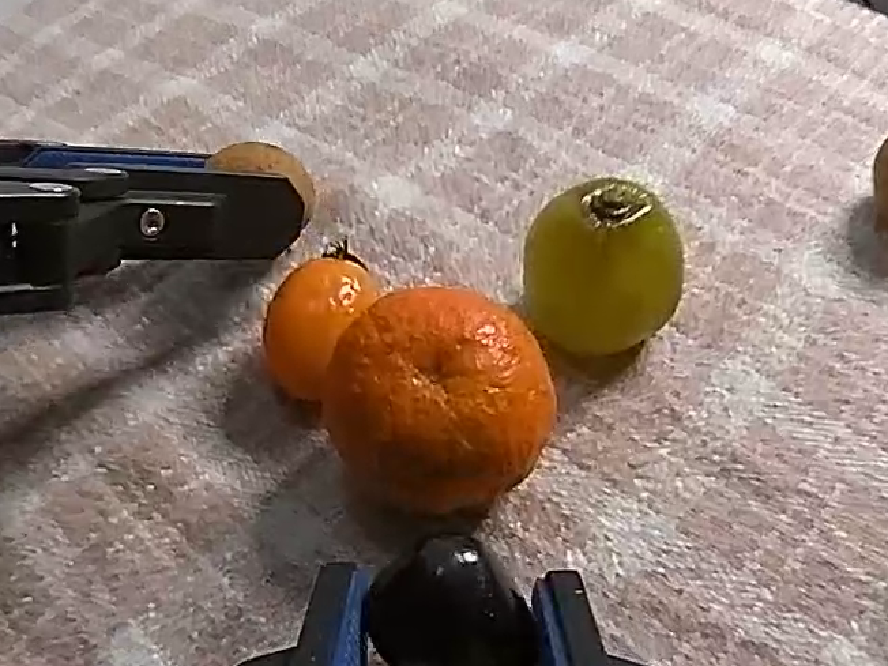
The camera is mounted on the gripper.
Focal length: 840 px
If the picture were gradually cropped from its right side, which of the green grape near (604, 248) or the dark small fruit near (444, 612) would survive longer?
the dark small fruit
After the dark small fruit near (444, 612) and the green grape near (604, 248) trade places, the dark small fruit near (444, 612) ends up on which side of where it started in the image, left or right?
right
